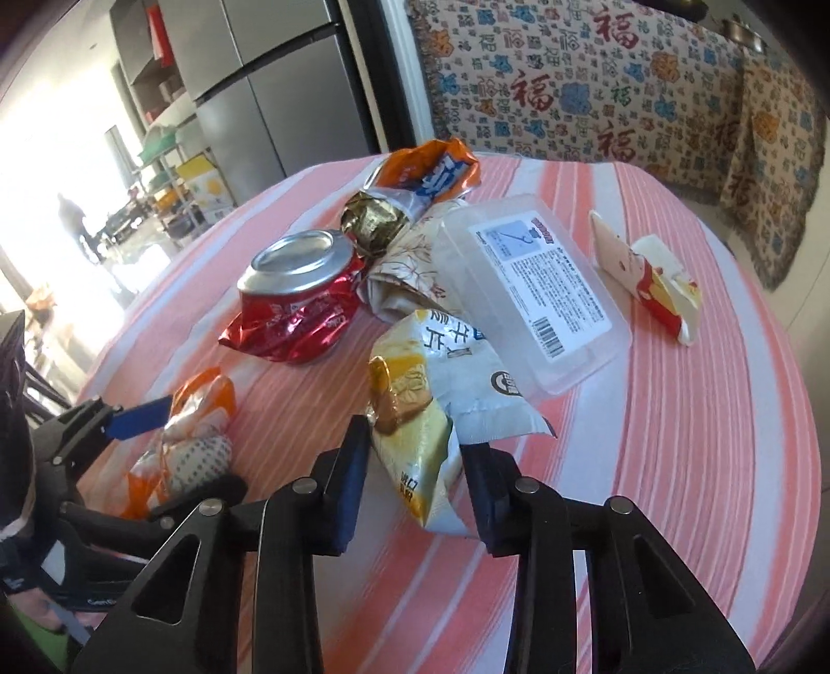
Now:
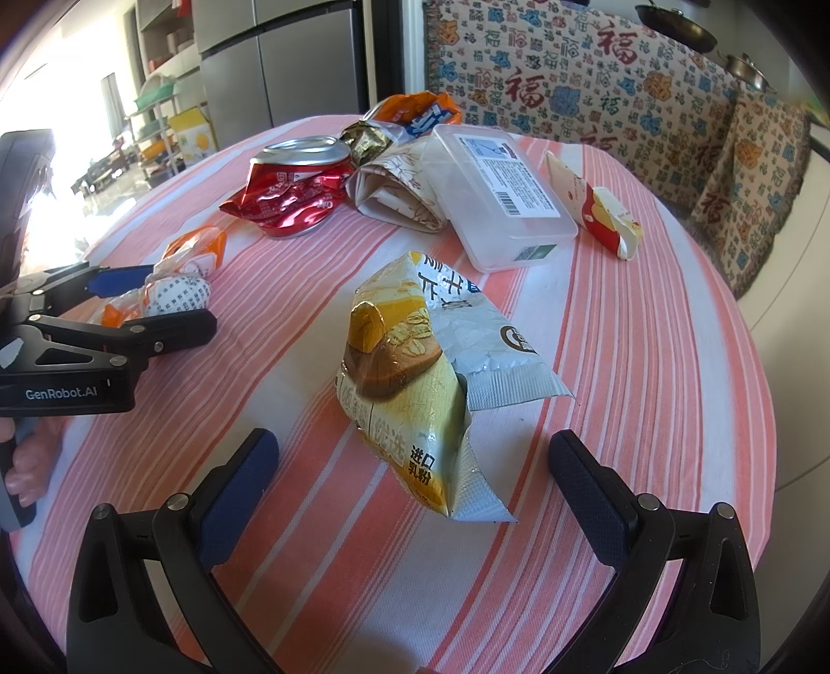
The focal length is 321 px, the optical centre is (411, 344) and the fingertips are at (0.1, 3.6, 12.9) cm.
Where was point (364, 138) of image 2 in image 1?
[369, 216]
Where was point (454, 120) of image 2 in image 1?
[470, 174]
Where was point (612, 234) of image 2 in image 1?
[673, 317]
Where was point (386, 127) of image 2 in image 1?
[392, 196]
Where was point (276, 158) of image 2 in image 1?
[265, 286]
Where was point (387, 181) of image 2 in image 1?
[404, 289]
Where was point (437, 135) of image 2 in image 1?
[451, 236]
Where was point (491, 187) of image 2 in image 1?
[526, 316]
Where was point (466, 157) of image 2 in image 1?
[491, 271]
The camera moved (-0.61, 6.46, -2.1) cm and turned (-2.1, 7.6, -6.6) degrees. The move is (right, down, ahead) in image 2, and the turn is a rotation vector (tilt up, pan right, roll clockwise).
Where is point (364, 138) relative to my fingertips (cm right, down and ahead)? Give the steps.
Same point in image 1: (369, 216)
Lens distortion: too large to triangulate
Estimated depth ≈ 21.0 cm
Right of the camera ≈ -3.7 cm
Down from the camera ≈ -16.0 cm
From the fingertips = (right, down, depth) − fingertips = (-3.7, -16.0, 21.0) − (0.1, 3.6, 12.9) = (-3.8, -19.6, 8.1) cm
Would closing now pinch that exact spot? no
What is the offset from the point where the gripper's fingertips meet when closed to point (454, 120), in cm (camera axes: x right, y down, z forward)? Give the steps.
Same point in image 1: (470, 174)
Lens distortion: too large to triangulate
Estimated depth ≈ 21.2 cm
Right of the camera ≈ 3.4 cm
Down from the camera ≈ -18.1 cm
From the fingertips = (right, down, depth) − fingertips = (3.4, -18.1, 21.2) − (0.1, 3.6, 12.9) = (3.3, -21.7, 8.3) cm
Would closing now pinch that exact spot? no
